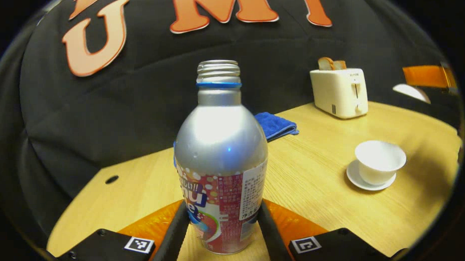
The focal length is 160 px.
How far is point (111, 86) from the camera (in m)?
0.331
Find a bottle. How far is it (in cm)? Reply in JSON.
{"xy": [221, 141], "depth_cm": 7.9}
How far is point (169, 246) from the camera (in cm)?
6.8
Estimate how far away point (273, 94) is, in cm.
45.3
